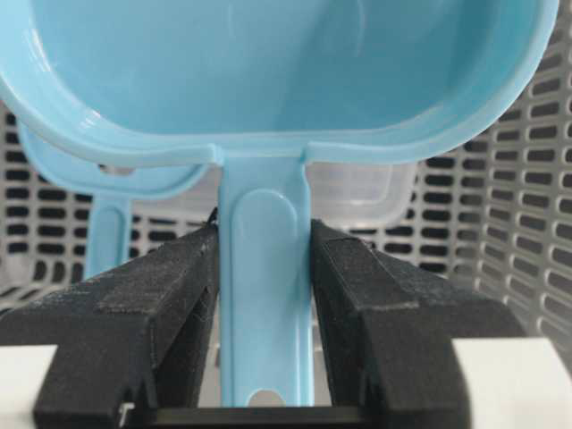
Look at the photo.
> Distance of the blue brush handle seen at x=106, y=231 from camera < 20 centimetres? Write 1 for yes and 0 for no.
0
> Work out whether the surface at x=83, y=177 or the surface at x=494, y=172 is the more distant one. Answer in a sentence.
From the camera's viewpoint, the farther of the surface at x=83, y=177 and the surface at x=494, y=172 is the surface at x=494, y=172.
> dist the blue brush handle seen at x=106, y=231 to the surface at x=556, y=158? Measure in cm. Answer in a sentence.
Between the blue brush handle seen at x=106, y=231 and the surface at x=556, y=158, the distance is 27.9 centimetres.
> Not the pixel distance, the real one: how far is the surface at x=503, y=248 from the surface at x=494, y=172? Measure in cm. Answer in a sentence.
The real-world distance between the surface at x=503, y=248 and the surface at x=494, y=172 is approximately 5.4 centimetres.
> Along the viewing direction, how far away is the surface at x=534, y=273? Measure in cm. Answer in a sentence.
From the lens, the surface at x=534, y=273 is about 35.2 centimetres away.
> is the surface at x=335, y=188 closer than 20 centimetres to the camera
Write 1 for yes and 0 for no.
0
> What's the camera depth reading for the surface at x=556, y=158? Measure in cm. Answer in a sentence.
The distance from the camera to the surface at x=556, y=158 is 34.1 centimetres.
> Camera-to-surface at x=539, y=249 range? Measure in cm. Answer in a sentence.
Looking through the camera, the surface at x=539, y=249 is about 35.1 centimetres away.
